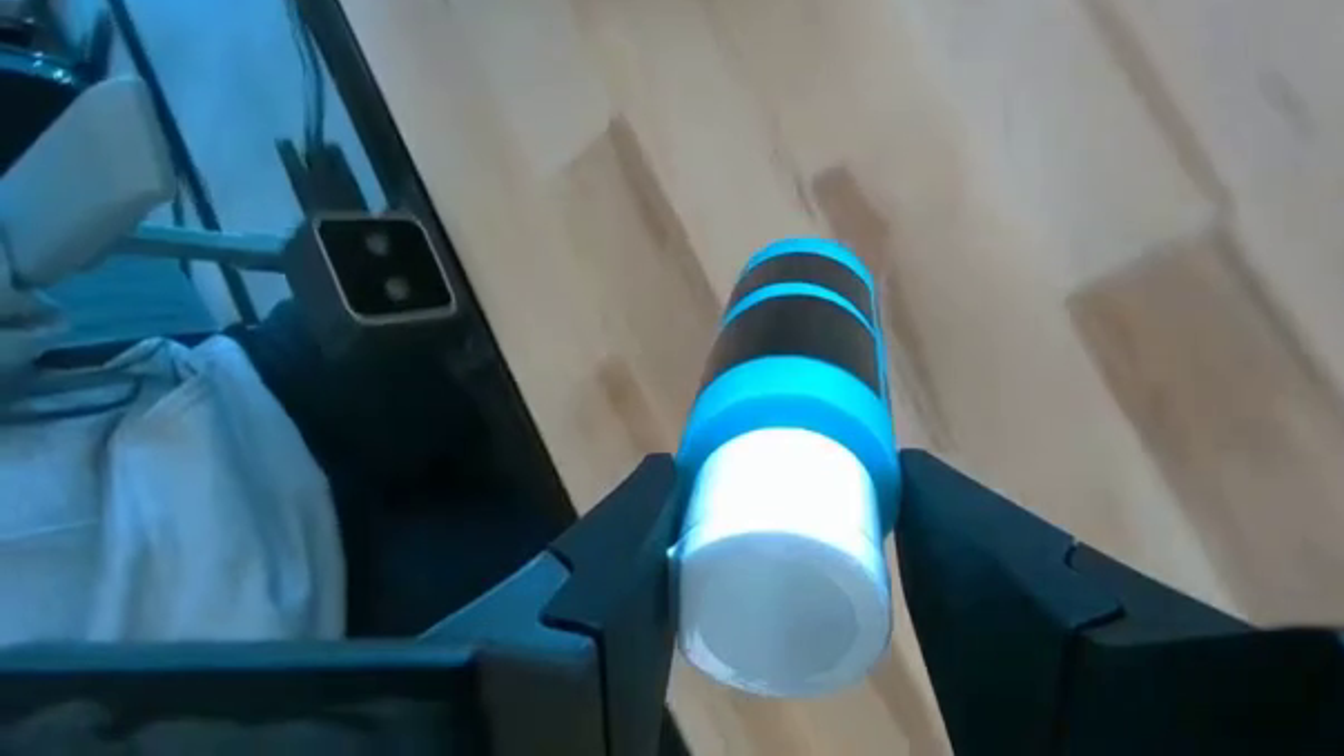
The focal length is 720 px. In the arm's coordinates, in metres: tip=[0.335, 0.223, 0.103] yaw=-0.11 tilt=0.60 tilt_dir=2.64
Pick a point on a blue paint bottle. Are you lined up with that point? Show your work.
Blue paint bottle: at (785, 435)
Spot straight below the gripper: (796, 478)
Gap right in the picture ~ 0.005 m
Gap up in the picture ~ 0.010 m
Picture right, in the arm's axes = (cos(yaw), sin(yaw)) = (cos(-0.11), sin(-0.11)) = (0.994, -0.110)
Picture up, in the arm's axes = (-sin(yaw), cos(yaw)) = (0.110, 0.994)
Move = gap right * picture right + gap up * picture up = 0.005 * (0.994, -0.110) + 0.010 * (0.110, 0.994) = (0.006, 0.009) m
New position = tip + move = (0.335, 0.223) + (0.006, 0.009) = (0.341, 0.232) m
Length of the move = sqrt(0.006**2 + 0.009**2) = 0.011 m
Lined up (within 0.02 m)? 0.011 < 0.02, so yes
